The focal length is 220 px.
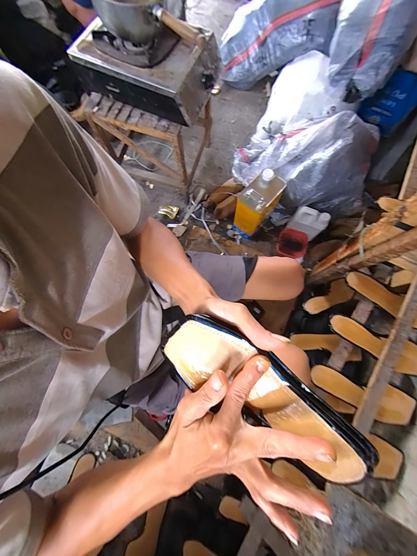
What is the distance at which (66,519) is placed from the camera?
261 millimetres

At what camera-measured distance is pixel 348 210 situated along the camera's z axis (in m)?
0.954

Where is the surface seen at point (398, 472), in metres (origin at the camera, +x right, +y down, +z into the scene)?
(0.442, 0.454, 0.511)

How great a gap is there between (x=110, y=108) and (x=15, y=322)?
81.5 cm

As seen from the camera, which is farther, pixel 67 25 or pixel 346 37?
pixel 67 25

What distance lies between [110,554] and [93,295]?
96.6cm

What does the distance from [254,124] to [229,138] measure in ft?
0.533

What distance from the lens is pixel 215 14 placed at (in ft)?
4.625

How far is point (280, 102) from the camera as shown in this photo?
3.516ft

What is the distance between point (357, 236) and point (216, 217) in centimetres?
59.0

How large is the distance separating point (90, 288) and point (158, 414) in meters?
0.778

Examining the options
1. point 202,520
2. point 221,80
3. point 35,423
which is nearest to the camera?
point 35,423

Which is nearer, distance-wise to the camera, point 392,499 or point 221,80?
point 392,499

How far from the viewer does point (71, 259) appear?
0.225 metres

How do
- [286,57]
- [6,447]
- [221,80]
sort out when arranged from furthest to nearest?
[221,80], [286,57], [6,447]

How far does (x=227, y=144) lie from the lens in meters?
1.156

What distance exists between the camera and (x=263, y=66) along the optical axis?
3.790 ft

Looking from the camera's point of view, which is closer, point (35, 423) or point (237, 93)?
point (35, 423)

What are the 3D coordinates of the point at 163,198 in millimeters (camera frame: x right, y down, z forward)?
(-219, -388, 1072)

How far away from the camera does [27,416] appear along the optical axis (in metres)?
0.200

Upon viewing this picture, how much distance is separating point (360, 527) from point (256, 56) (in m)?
1.702

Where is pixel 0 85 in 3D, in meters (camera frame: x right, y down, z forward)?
(-0.153, -0.141, 0.161)

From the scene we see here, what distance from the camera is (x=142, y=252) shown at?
14.72 inches
